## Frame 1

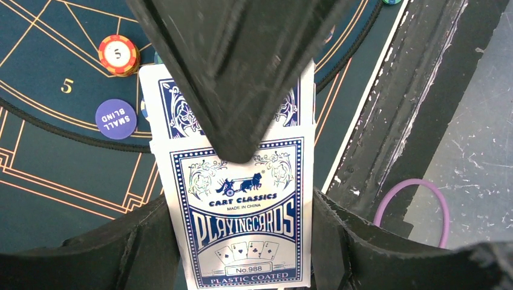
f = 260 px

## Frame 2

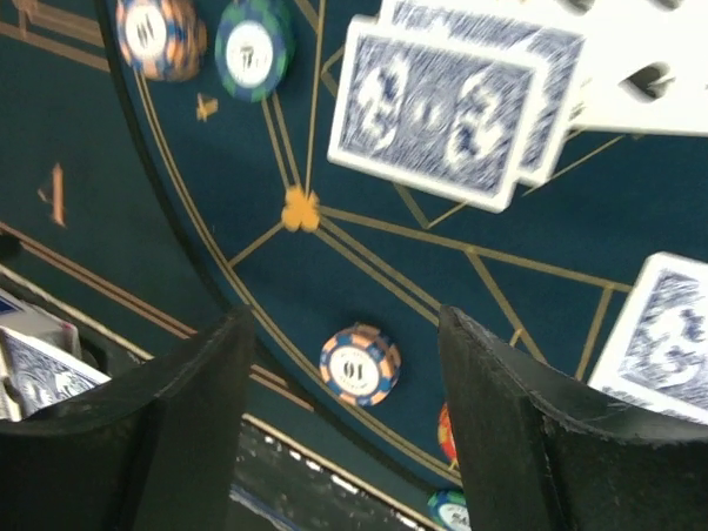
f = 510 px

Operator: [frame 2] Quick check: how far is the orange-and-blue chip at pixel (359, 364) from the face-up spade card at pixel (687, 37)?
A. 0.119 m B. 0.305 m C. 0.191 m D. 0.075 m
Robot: C
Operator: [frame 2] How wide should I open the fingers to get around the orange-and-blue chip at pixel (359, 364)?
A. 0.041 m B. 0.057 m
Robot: A
